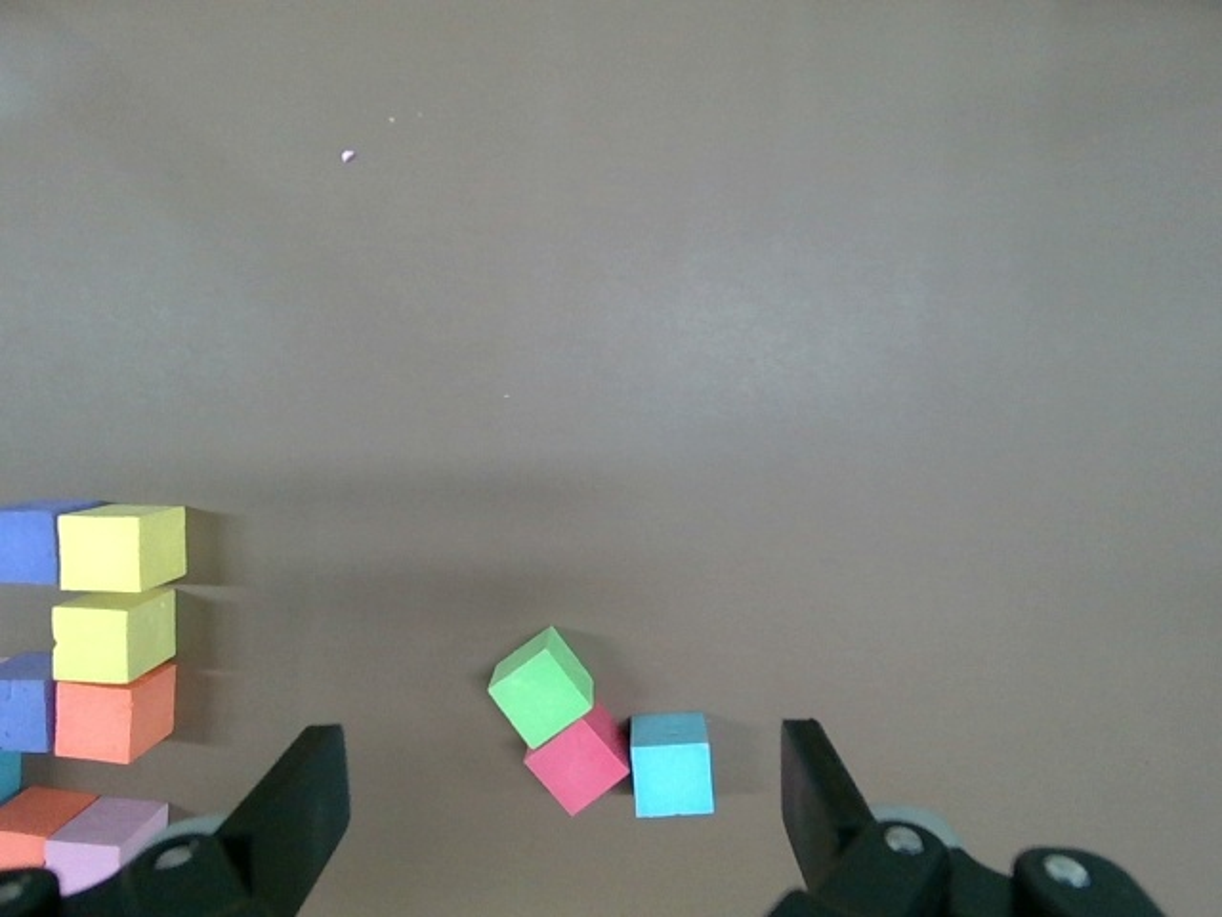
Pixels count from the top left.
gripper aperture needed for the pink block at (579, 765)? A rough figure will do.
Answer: Approx. 7 cm.
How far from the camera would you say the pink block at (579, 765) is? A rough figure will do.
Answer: Approx. 58 cm.
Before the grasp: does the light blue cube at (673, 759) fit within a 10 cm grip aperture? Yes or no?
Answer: Yes.
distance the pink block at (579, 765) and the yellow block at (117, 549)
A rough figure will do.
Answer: Approx. 39 cm.
